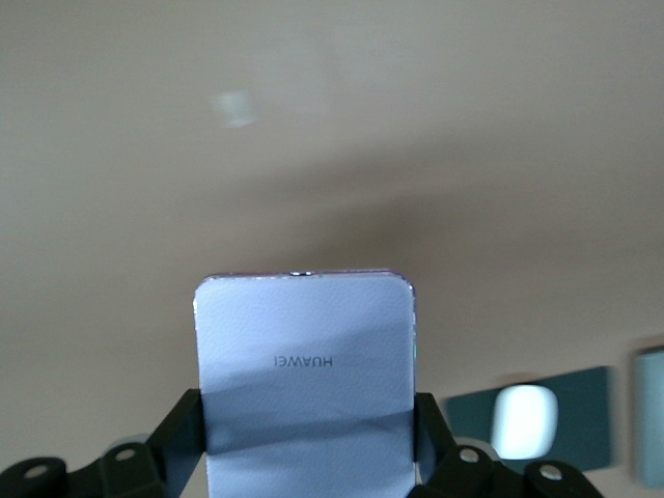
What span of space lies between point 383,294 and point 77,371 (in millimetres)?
503

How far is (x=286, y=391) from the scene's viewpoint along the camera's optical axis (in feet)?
0.449

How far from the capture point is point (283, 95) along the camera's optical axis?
374mm

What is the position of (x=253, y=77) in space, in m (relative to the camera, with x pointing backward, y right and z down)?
(-0.369, -0.075, -0.162)

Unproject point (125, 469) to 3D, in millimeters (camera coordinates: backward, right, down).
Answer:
(-103, -54, 56)

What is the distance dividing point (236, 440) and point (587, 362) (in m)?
0.470

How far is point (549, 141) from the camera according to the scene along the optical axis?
0.383 m

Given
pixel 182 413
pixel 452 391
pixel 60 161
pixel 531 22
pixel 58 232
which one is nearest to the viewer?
pixel 182 413

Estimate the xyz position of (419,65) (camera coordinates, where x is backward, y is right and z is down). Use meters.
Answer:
(-0.362, 0.076, -0.170)

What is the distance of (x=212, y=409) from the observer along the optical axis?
140 mm

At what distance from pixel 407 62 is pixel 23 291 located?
47.8 centimetres

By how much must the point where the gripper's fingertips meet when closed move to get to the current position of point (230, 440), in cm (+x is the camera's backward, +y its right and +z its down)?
(2.4, -2.6, 0.3)

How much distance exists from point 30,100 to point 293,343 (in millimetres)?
408

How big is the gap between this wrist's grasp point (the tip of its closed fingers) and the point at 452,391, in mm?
371

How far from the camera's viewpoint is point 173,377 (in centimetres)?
48.7

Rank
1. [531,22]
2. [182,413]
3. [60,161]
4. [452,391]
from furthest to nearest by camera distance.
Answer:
[452,391] > [60,161] > [531,22] > [182,413]

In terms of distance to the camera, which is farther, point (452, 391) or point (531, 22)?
point (452, 391)

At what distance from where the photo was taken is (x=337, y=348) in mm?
135

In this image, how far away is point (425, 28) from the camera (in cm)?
35.1

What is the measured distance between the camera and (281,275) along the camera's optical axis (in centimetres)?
13.7

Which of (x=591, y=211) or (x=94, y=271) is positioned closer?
(x=591, y=211)

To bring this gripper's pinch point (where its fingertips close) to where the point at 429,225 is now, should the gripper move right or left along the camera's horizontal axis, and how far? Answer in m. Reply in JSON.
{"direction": "right", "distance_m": 0.107}

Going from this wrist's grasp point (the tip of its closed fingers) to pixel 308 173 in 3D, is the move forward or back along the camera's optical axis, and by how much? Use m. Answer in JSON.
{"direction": "forward", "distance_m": 0.234}

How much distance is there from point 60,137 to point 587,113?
506mm

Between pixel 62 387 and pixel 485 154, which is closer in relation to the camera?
pixel 485 154

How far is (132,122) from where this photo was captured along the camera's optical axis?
38.5 cm

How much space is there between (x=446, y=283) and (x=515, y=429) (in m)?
0.206
